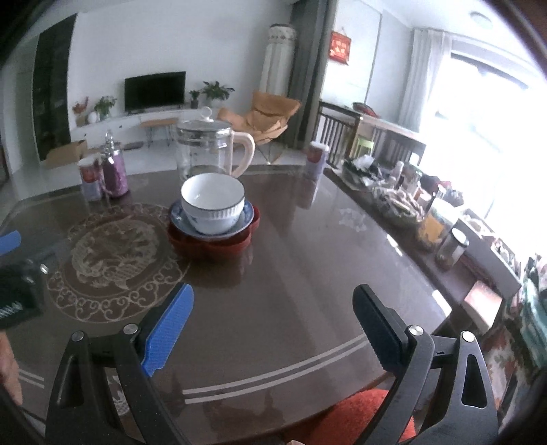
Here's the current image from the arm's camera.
Input: Check whether the distance from the camera to the white bowl at (213, 201) exceeds 30 inches. (yes/no)
Output: no
Input: Check whether the distance from the camera to the surface at (291, 128) exceeds 200 inches. (yes/no)
Output: no
Input: Check whether the distance from the camera to the blue-patterned plate at (248, 219) exceeds 30 inches. (yes/no)
Output: no
Input: Check whether the distance from the camera to the surface at (428, 326) exceeds 5.3 inches. (yes/no)
Output: yes
Input: Check whether the distance from the camera to the surface at (263, 313) exceeds 6.4 inches. (yes/no)
Output: yes
Input: Check whether the distance from the camera to the surface at (211, 323) exceeds 8 inches. (yes/no)
Output: yes
Input: depth of the surface at (222, 48)
Output: 80.5 inches
Input: Depth of the surface at (195, 269) from the viewer?
Output: 13.8 inches
